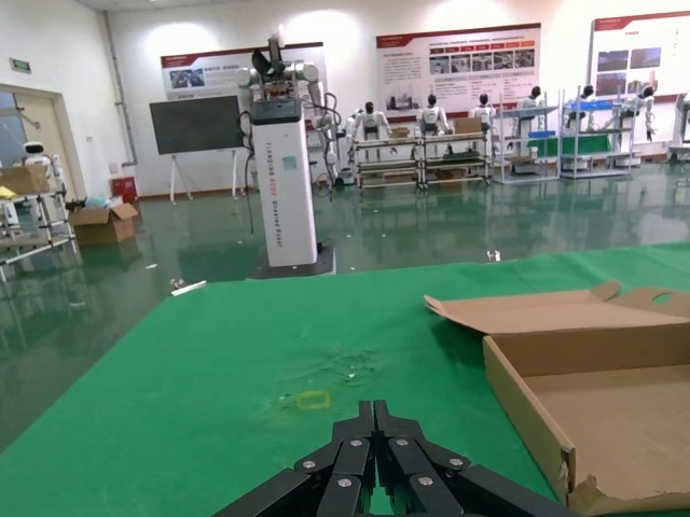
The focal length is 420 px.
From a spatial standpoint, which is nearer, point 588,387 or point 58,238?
point 588,387

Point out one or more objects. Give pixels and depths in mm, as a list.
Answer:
- green cloth [217,389]: 546 mm

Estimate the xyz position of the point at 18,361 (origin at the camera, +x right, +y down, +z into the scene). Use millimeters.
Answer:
(-1830, 595, 2368)

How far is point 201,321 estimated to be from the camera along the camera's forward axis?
746 mm

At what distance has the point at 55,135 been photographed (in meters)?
5.611

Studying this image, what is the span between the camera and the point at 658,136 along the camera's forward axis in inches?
243.81

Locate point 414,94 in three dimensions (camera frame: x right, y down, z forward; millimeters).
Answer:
(1094, -2451, 6368)

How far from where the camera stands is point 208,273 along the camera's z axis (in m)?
3.481

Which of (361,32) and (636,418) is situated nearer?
(636,418)

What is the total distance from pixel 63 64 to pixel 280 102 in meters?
4.725

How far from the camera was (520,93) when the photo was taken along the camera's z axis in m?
6.313

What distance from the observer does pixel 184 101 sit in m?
6.165

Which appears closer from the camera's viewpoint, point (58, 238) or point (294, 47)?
point (58, 238)

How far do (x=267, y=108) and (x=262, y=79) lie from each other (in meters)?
0.176

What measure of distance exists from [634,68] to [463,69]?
8.088 ft

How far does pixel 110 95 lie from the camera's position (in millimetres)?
6406

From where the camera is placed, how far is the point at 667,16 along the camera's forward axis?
19.393ft

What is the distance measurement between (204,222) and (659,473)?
202.90 inches
